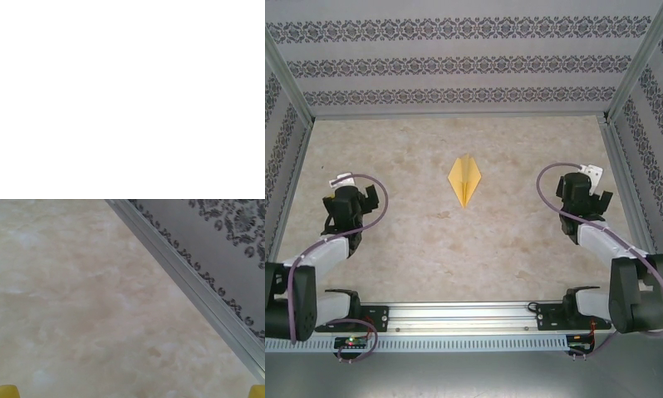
- How far to go forward till I'm level with the metal frame rail near (204, 303)?
A. 2.1 inches
B. 4.0 inches
C. 7.8 inches
- C
- Are the gripper and the metal frame rail near (204, 303) aligned to within 2 inches?
A. No
B. Yes
- A
